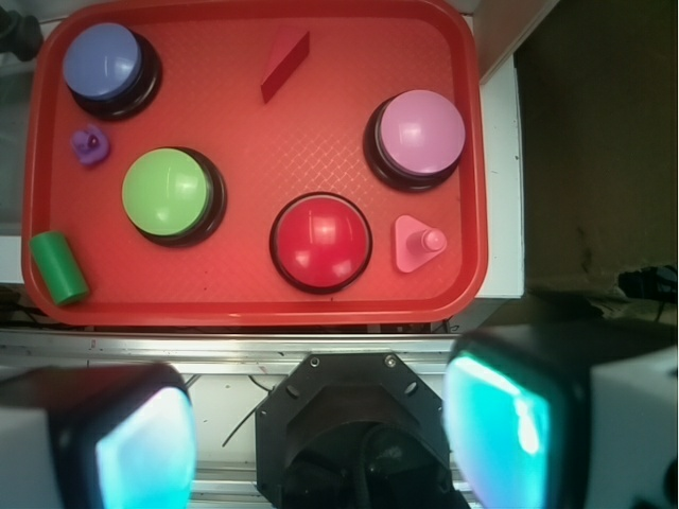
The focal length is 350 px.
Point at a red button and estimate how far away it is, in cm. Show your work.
Pixel: (320, 240)
Endpoints: (285, 279), (356, 208)
Size in the image = √((356 - 285)² + (279 - 208)²) = 100 px
Real size ≈ 8.0 cm
Depth = focal length × real size / size in the image = 350 × 8.0 / 100 = 28.0 cm
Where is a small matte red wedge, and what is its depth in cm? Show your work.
Pixel: (284, 62)
Endpoints: (277, 91), (297, 30)
Size in the image = √((297 - 277)² + (91 - 30)²) = 64 px
Real size ≈ 5.2 cm
Depth = focal length × real size / size in the image = 350 × 5.2 / 64 = 28.4 cm
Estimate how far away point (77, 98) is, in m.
0.286
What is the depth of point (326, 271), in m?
0.275
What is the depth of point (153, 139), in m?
0.306
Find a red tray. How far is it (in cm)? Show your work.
Pixel: (266, 303)
Endpoints: (27, 163), (483, 163)
Size in the image = 483 - 27 = 456 px
Real size ≈ 40.2 cm
Depth = focal length × real size / size in the image = 350 × 40.2 / 456 = 30.9 cm
